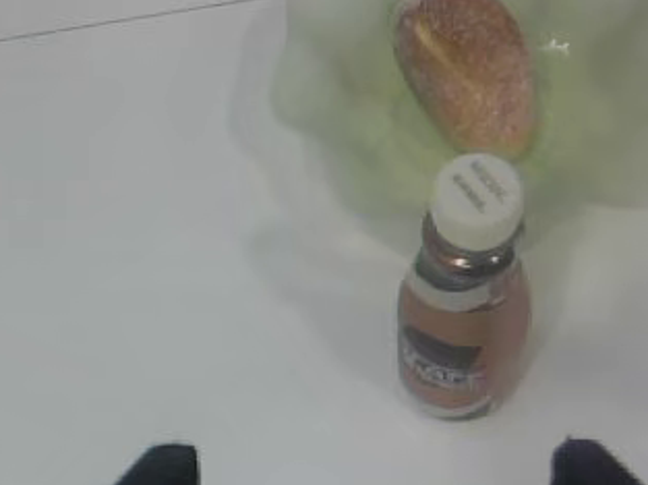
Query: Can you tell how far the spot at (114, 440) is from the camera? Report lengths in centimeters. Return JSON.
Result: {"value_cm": 48.9}
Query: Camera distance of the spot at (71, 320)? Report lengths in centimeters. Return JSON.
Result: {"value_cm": 52.2}
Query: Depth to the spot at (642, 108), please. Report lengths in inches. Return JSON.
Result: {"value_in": 20.8}
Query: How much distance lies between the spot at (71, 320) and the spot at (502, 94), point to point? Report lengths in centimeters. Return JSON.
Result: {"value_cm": 24.6}
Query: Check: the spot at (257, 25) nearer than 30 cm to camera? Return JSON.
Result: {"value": false}
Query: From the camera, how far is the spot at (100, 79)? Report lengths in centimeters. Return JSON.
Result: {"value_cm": 59.7}
